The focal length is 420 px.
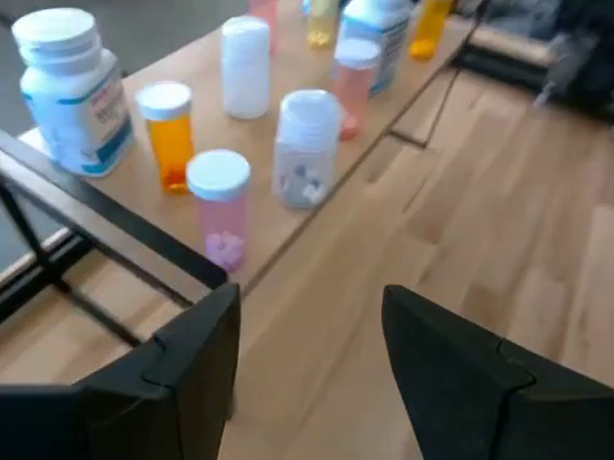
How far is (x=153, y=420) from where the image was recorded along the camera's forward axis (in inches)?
1.84

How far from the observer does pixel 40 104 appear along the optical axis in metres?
0.209

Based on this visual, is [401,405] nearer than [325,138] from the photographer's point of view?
No

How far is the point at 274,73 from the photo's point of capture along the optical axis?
1.156 ft

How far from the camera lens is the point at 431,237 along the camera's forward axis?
0.451 m

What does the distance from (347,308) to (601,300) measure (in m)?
0.251

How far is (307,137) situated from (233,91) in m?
0.102

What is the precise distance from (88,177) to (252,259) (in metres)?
0.118

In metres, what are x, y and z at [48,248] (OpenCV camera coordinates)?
(-0.229, 0.017, 0.355)

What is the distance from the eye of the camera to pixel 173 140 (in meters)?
0.218

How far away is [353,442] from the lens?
1.016 feet

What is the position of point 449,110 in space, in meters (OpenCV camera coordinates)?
(0.204, -0.173, 0.617)

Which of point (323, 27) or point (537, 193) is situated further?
point (537, 193)

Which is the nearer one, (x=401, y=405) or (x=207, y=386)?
(x=207, y=386)

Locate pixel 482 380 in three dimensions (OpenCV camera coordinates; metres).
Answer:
(0.027, 0.023, 0.066)

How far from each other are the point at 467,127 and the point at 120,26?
101.99 inches

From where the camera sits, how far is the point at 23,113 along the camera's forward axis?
184.7cm

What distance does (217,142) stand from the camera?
0.932 feet

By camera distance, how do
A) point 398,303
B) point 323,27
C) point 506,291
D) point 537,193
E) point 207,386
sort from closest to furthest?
point 207,386, point 398,303, point 323,27, point 506,291, point 537,193

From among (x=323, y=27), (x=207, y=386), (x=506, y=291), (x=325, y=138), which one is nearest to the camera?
(x=207, y=386)

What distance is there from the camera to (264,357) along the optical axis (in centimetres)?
34.4

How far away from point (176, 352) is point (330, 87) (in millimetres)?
312

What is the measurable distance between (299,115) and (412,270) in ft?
0.833
